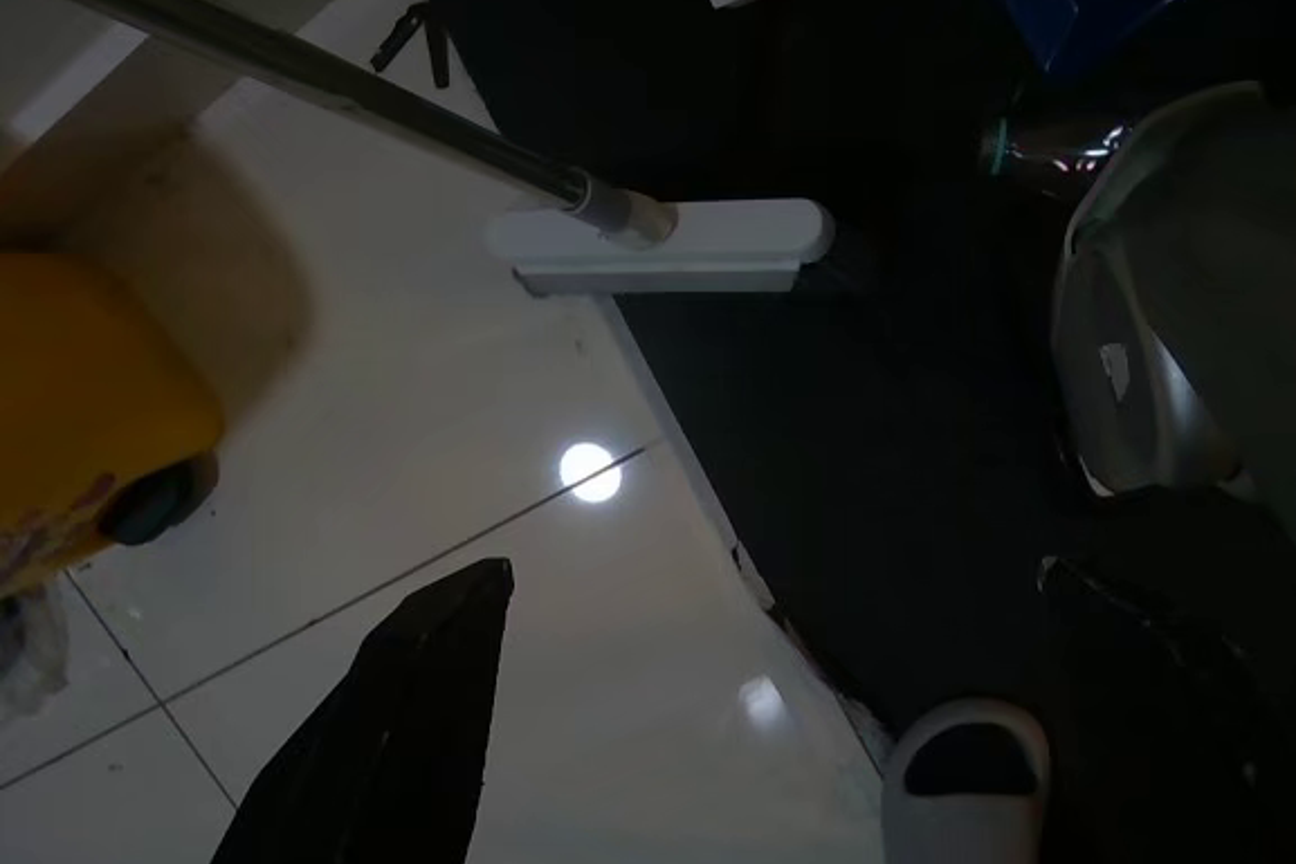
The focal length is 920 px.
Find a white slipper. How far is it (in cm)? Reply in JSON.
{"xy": [960, 851], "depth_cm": 58.0}
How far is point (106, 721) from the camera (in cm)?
79.8
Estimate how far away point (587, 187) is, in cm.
40.6
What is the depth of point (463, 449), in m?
0.664
